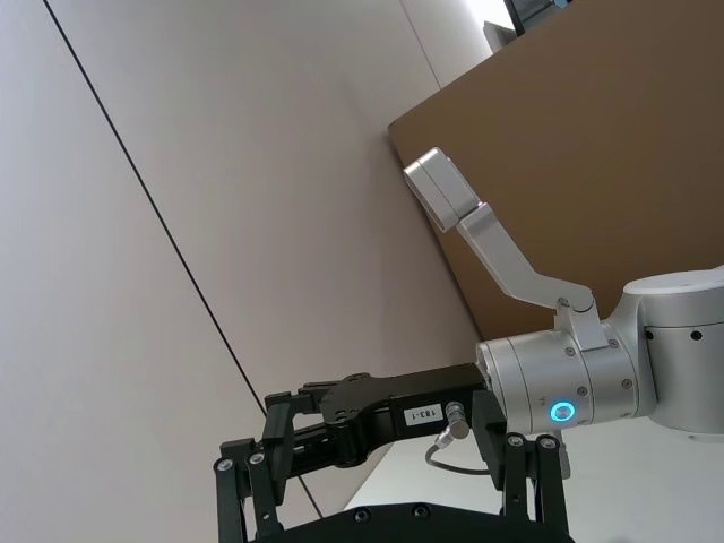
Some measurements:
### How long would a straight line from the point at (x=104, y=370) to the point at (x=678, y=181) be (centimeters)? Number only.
82.1

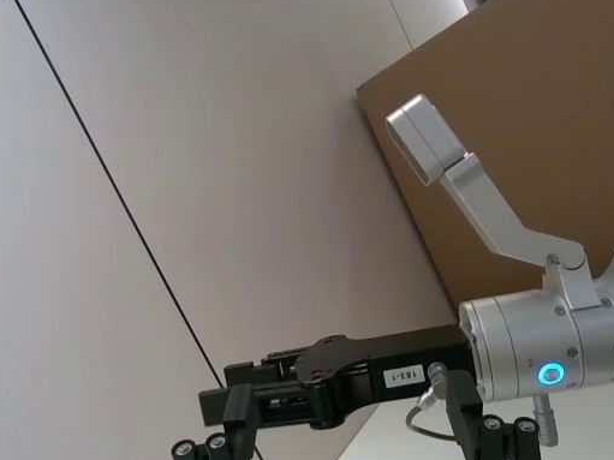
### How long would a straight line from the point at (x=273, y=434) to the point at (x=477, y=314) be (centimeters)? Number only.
43.3

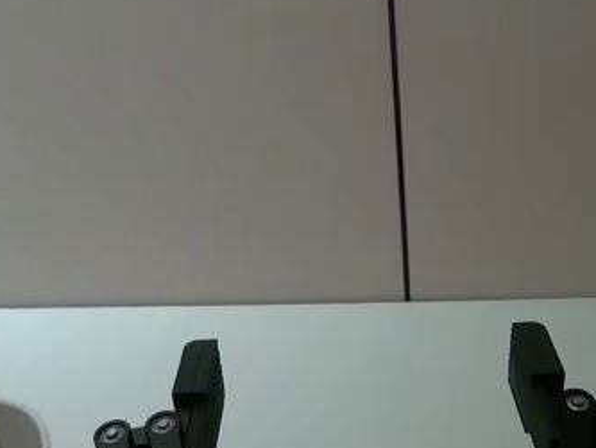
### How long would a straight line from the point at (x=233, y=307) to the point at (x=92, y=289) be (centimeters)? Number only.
11.6

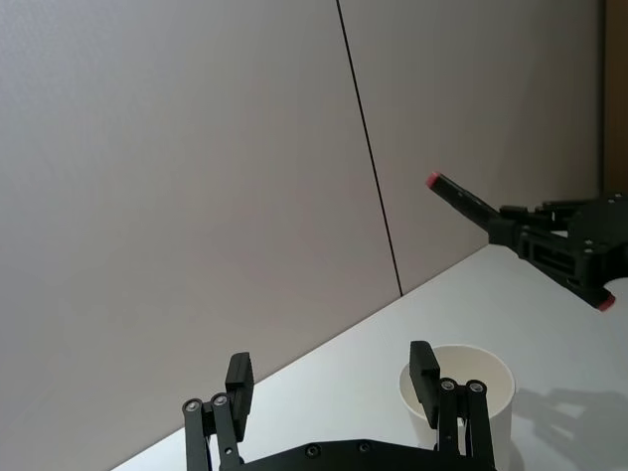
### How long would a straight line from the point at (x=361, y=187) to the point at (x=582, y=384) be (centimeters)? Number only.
34.9

